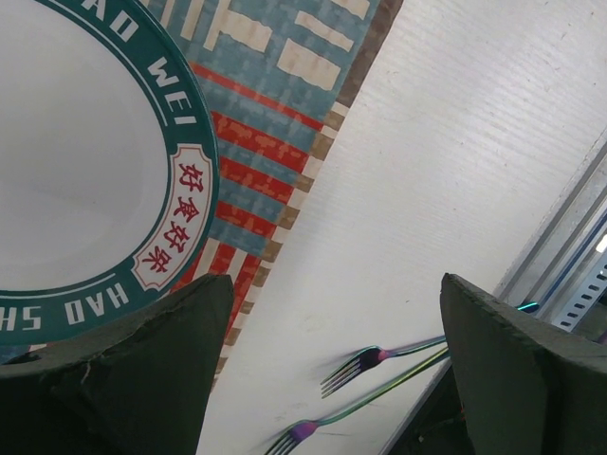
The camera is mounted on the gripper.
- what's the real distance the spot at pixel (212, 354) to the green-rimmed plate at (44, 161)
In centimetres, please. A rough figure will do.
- Best guess: 15 centimetres.
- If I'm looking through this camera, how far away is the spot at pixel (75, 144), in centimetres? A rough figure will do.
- Around 21 centimetres.
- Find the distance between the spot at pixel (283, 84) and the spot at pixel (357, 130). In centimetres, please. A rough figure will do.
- About 5 centimetres apart.
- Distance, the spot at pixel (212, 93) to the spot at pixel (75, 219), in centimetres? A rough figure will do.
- They're about 10 centimetres apart.
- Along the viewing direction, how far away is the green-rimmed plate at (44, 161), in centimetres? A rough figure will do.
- 21 centimetres or so.
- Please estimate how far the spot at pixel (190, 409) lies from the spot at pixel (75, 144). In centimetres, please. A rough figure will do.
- About 15 centimetres, straight-line.
